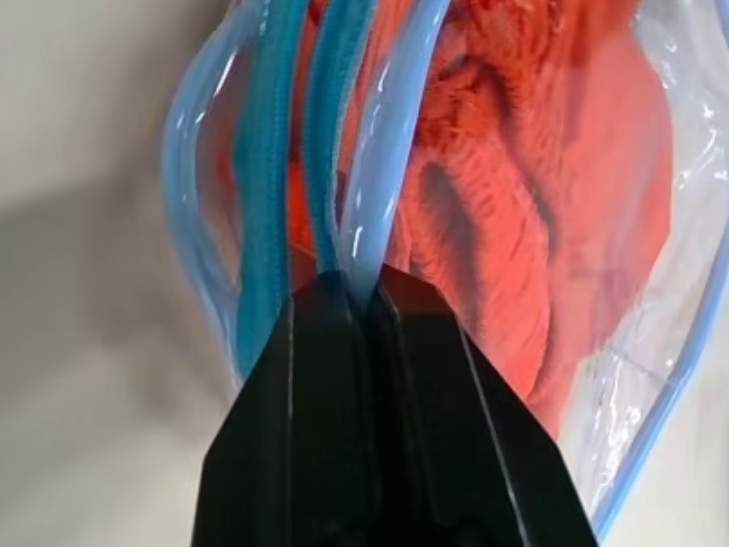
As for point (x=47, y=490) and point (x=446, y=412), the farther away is point (x=47, y=490).
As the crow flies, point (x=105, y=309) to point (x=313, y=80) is 0.06 metres.
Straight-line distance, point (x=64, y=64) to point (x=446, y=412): 0.09 metres.
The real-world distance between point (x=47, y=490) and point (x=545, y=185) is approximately 0.11 metres.
